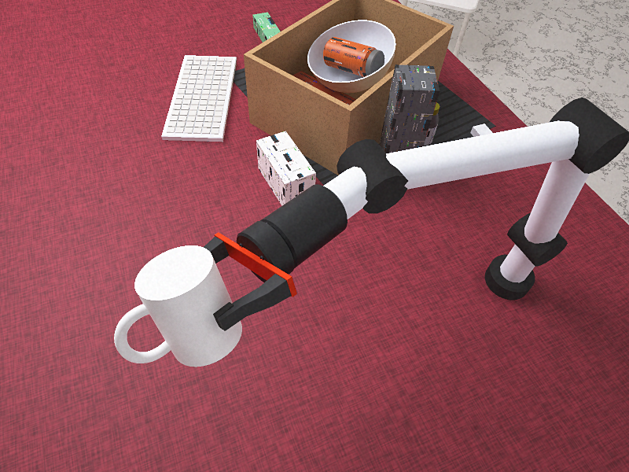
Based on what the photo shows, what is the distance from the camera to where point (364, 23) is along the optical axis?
3.404ft

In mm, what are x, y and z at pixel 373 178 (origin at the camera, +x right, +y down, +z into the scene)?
(63, -62, 499)

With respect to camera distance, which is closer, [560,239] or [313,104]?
[560,239]

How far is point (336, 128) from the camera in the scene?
87.8 cm

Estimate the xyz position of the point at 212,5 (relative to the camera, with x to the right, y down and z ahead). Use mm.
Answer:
(-294, -667, 1350)

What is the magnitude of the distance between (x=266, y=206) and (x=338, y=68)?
0.369 metres

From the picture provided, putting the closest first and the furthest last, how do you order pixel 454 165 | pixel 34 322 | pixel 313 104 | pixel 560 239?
pixel 454 165 < pixel 560 239 < pixel 34 322 < pixel 313 104

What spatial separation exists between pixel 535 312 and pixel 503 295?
0.060 meters

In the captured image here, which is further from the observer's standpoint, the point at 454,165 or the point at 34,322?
the point at 34,322

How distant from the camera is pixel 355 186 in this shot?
0.495 meters

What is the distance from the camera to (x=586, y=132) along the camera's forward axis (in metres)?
0.499

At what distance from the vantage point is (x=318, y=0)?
1.390 m

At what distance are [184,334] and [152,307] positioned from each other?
1.44 inches

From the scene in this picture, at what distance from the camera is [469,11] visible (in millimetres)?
2349

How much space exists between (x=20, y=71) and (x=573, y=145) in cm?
121.3

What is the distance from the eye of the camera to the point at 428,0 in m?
2.374

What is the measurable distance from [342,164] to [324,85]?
0.535m

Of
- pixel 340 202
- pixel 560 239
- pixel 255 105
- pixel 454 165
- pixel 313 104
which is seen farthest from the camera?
pixel 255 105

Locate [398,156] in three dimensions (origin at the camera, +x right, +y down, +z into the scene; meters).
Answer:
(0.093, -0.087, 0.516)

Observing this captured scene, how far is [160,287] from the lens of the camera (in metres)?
0.381

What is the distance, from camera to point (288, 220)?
0.449 metres

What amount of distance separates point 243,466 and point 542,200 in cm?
53.9
